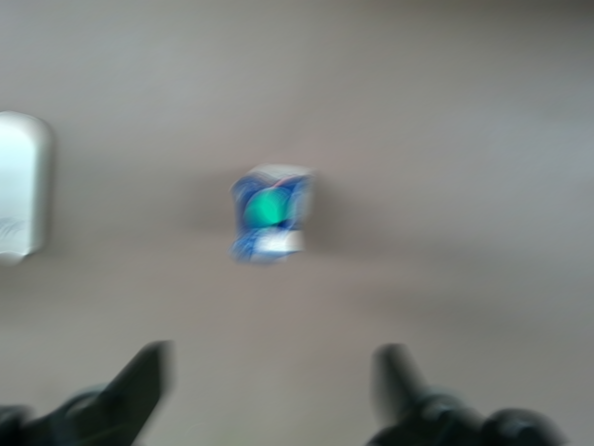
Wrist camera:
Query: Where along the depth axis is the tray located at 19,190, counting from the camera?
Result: The distance from the camera to the tray located at 19,190 is 0.545 m.
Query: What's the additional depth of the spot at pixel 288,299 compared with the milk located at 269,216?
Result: The spot at pixel 288,299 sits deeper in the scene than the milk located at 269,216, by 0.230 m.
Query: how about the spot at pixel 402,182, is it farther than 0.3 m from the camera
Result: Yes.
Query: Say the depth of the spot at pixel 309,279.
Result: As far as I can tell, the spot at pixel 309,279 is 0.562 m from the camera.
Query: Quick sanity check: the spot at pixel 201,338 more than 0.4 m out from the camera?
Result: Yes.
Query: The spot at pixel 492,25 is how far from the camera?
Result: Looking through the camera, the spot at pixel 492,25 is about 0.472 m away.
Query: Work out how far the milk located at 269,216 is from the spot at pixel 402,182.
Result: From the milk located at 269,216 to the spot at pixel 402,182 it is 0.260 m.
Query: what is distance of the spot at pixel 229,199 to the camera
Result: The camera is separated from the spot at pixel 229,199 by 0.542 m.
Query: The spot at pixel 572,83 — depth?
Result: Along the camera's viewing axis, the spot at pixel 572,83 is 0.482 m out.
